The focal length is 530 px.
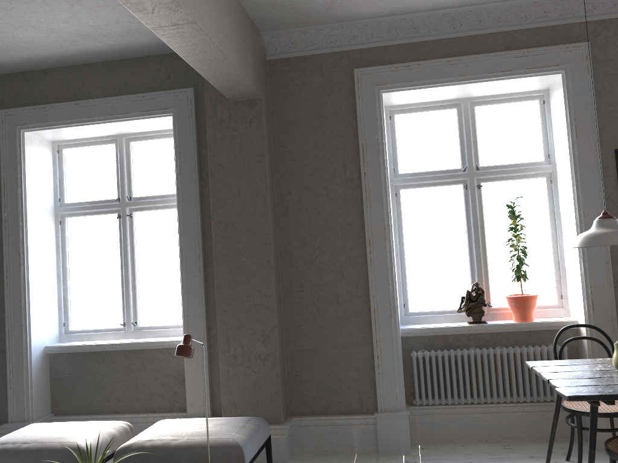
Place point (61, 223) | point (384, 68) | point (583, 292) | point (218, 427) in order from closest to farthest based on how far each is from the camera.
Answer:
point (218, 427)
point (583, 292)
point (384, 68)
point (61, 223)

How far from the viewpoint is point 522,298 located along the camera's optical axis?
4.11 m

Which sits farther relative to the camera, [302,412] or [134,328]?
[134,328]

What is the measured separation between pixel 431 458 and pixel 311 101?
2860 mm

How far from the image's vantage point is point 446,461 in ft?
12.5

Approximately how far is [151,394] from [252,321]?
4.21 feet

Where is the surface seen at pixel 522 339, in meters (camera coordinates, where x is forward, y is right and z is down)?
(4.17, 1.48, 0.84)

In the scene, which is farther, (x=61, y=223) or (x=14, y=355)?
(x=61, y=223)

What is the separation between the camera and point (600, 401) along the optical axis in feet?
11.5

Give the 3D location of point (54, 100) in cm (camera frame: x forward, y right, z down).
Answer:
(459, -238, -112)

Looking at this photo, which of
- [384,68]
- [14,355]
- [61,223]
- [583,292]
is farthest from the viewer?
[61,223]

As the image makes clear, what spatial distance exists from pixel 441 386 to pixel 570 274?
4.36 ft

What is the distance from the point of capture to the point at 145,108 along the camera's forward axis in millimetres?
4441

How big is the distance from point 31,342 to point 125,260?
3.27 ft

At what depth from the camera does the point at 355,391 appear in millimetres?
4113

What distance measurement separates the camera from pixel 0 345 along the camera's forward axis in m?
4.54

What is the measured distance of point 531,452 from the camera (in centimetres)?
386

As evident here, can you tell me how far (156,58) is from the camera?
176 inches

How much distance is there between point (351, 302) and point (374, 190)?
89cm

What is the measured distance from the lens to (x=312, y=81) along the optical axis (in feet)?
14.1

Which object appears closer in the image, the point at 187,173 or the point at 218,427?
the point at 218,427

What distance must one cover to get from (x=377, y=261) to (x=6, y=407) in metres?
3.36

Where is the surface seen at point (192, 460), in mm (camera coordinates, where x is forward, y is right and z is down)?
(3132, -820, 1346)
